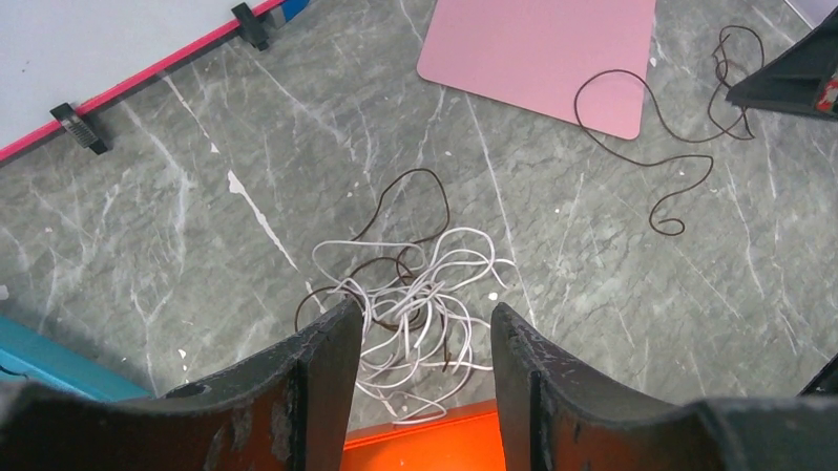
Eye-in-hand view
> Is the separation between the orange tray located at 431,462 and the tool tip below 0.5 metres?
Yes
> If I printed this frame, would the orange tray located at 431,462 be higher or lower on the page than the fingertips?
Lower
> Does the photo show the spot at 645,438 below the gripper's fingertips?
Yes
